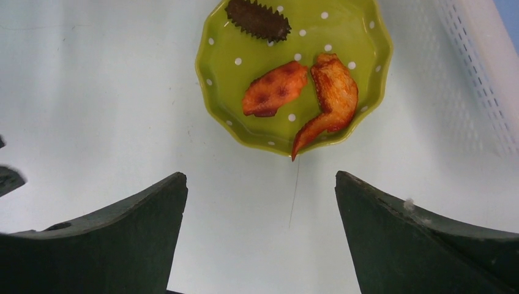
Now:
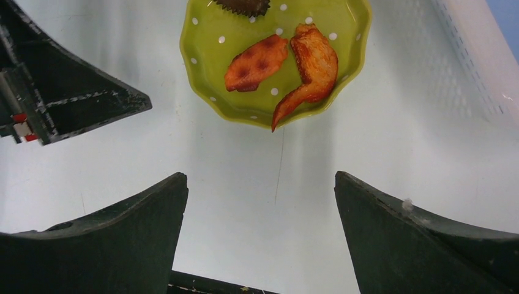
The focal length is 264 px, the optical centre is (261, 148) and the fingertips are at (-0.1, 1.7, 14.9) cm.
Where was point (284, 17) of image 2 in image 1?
[304, 43]
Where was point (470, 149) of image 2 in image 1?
[481, 182]
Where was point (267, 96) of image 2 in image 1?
[285, 122]
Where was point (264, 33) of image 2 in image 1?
[283, 59]
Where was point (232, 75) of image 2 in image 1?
[250, 100]
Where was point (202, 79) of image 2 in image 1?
[217, 101]
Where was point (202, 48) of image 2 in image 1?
[217, 68]
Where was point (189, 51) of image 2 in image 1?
[204, 71]
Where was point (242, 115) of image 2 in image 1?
[259, 140]
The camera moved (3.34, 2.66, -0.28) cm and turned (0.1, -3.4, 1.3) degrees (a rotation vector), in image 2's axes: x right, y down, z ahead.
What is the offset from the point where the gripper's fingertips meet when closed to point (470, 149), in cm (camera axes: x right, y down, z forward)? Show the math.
Match in image 1: (481, 182)
Lens distortion: small
With the camera's turn undone = (481, 182) rotated by (-0.1, 3.4, -1.3) degrees = (510, 179)
Shift in x = 510 - 470 = 40 px
Pixels from centre = 510 - 261 = 249 px
Depth = (focal length * move right - pixels from centre * move ahead) / shift = (264 * 3.34 - 249 * (-0.28)) / 40 = (881.76 - (-69.72)) / 40 = 951.48 / 40 = 23.8 cm
Right of the camera ≈ 19.1 cm
Down from the camera ≈ 0.1 cm
From the fingertips = (right, down, depth) - fingertips = (19.1, 0.1, 23.8) - (-0.1, 1.7, 14.9) = (19.2, -1.6, 8.9) cm
Would closing now pinch that exact spot? no
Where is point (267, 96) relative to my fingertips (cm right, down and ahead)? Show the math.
Match in image 1: (285, 122)
Lens distortion: small
With the camera's turn undone = (285, 122) rotated by (-0.1, 3.4, -1.3) degrees = (300, 122)
Shift in x = 300 - 267 = 33 px
Pixels from centre = 300 - 261 = 39 px
Depth = (focal length * move right - pixels from centre * move ahead) / shift = (264 * 3.34 - 39 * (-0.28)) / 33 = (881.76 - (-10.92)) / 33 = 892.68 / 33 = 27.1 cm
Right of the camera = (x - centre x) * depth / focal length = (267 - 261) * 27.1 / 264 = 0.6 cm
Down from the camera = (y - centre y) * depth / focal length = (96 - 148) * 27.1 / 264 = -5.3 cm
From the fingertips = (right, down, depth) - fingertips = (0.6, -5.3, 27.1) - (-0.1, 1.7, 14.9) = (0.7, -7.0, 12.2) cm
Would closing now pinch that exact spot? no
